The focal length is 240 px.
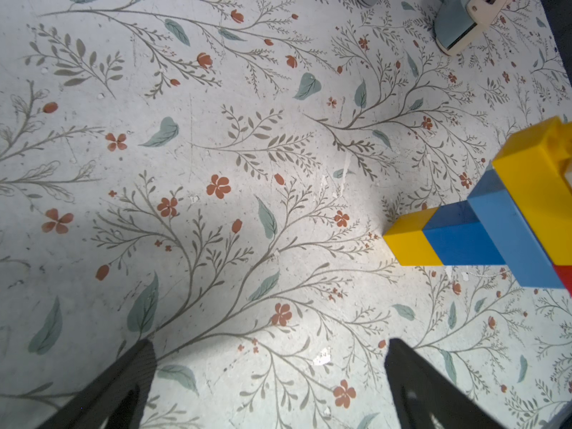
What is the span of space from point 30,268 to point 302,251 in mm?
163

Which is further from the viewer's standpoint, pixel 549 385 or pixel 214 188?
pixel 549 385

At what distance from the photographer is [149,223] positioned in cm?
14.5

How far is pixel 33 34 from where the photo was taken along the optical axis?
0.444ft

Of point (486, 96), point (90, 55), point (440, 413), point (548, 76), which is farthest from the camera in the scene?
point (548, 76)

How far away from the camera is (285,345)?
169 mm

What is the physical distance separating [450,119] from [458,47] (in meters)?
0.088

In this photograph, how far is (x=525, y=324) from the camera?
28.7cm

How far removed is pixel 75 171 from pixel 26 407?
115 millimetres

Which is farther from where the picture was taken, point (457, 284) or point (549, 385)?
point (549, 385)

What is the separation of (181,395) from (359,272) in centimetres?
15.0

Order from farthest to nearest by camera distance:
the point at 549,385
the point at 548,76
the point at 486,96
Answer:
the point at 548,76, the point at 486,96, the point at 549,385

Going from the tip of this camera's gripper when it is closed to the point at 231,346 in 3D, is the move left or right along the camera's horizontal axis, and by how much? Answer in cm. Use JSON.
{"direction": "left", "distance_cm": 2.9}

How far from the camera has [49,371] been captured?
114mm

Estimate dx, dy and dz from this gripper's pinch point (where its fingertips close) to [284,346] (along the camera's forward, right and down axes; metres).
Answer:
(0.073, 0.005, 0.036)

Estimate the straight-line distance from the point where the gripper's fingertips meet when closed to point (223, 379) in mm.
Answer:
78

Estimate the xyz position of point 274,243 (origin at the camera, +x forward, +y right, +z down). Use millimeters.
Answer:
(179, -9, 21)

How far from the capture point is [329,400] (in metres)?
0.175

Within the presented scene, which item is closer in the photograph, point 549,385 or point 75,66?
point 75,66

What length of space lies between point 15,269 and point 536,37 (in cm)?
72.4

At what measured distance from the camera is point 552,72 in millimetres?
446

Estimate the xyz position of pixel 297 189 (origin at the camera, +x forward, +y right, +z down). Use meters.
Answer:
(0.195, 0.009, -0.019)

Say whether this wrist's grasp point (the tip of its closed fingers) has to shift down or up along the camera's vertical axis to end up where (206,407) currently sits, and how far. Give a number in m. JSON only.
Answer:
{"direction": "down", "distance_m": 0.058}

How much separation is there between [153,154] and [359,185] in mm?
168

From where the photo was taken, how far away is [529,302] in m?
0.298

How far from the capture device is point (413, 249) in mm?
208

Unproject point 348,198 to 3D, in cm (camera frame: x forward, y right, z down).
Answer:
(21.5, 5.3, -1.3)
